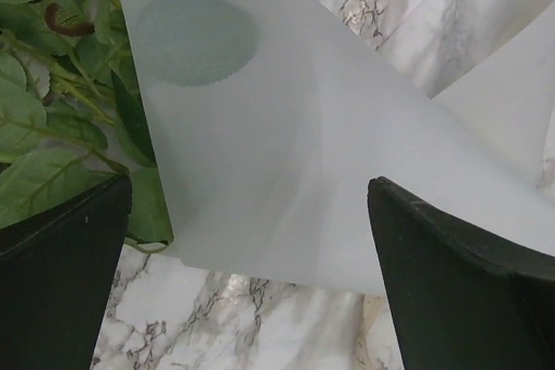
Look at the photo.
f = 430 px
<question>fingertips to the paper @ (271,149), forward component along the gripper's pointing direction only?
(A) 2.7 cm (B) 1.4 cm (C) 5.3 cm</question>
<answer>(A)</answer>
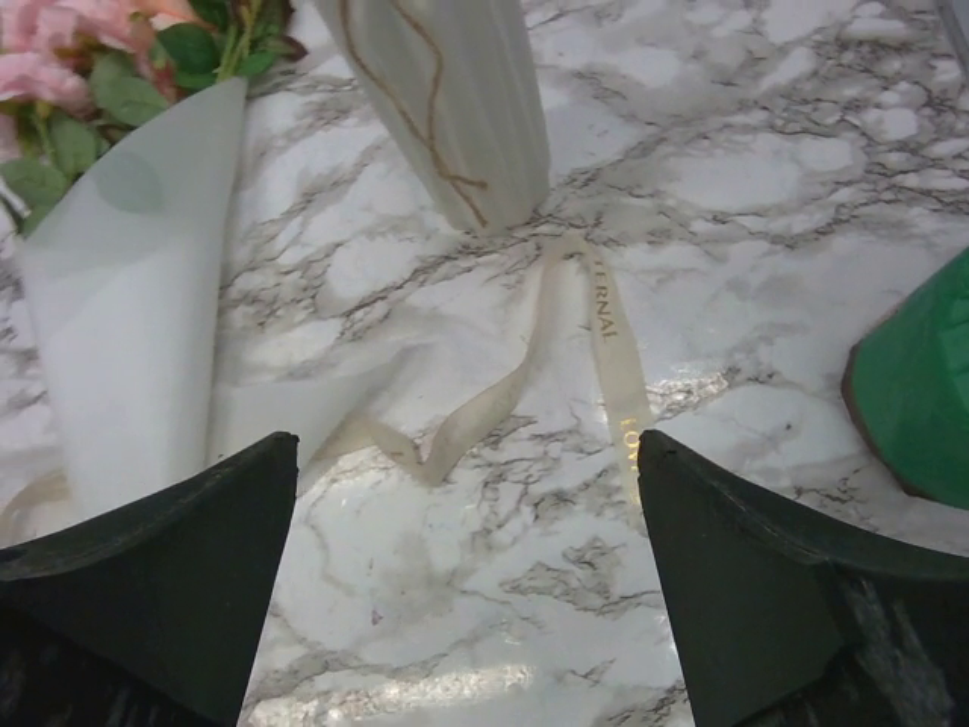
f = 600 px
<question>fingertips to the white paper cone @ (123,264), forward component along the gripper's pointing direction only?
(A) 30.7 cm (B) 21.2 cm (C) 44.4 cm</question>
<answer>(B)</answer>
